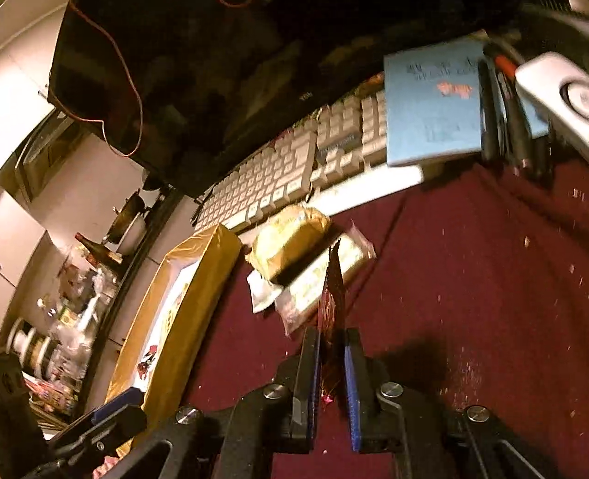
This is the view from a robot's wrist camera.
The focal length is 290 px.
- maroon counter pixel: (482, 314)
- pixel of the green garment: green garment not found
